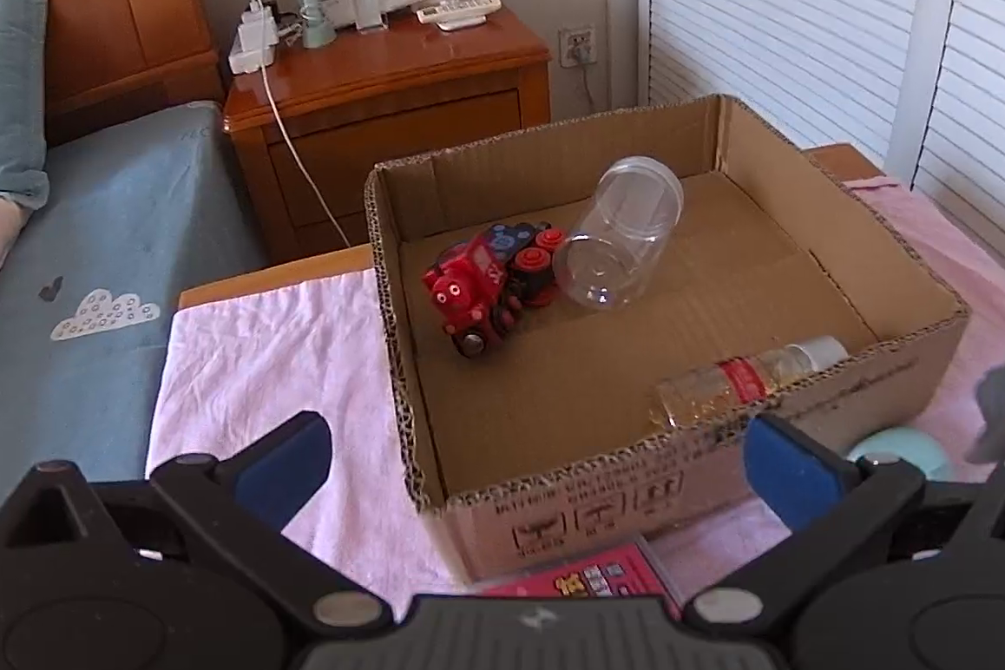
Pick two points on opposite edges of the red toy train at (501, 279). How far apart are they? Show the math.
Actual span: about 4.7 cm
Endpoints: (474, 237), (521, 309)
Apparent span = sqrt((521 - 474)^2 + (309 - 237)^2) = 86 px
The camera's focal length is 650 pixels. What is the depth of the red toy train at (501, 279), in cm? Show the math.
Distance = focal length * actual span / apparent span = 650 * 4.7 / 86 = 35.5 cm
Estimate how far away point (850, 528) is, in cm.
7.3
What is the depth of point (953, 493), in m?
0.080
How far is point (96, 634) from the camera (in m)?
0.046
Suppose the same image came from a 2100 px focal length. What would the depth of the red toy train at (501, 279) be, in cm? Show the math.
Distance = focal length * actual span / apparent span = 2100 * 4.7 / 86 = 114.8 cm
